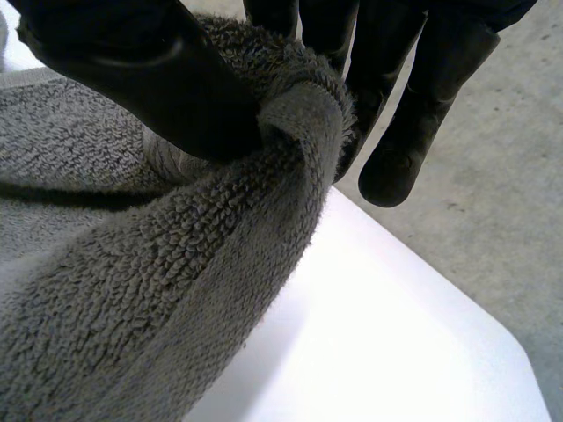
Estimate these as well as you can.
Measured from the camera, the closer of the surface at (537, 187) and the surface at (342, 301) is the surface at (342, 301).
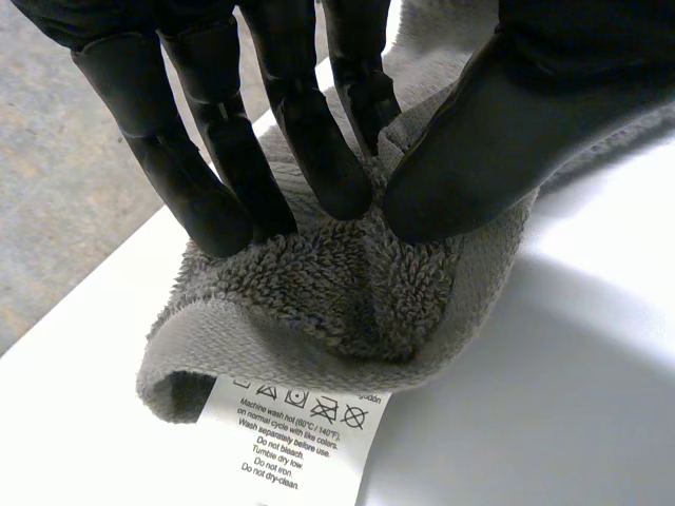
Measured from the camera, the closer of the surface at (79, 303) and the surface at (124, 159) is the surface at (79, 303).
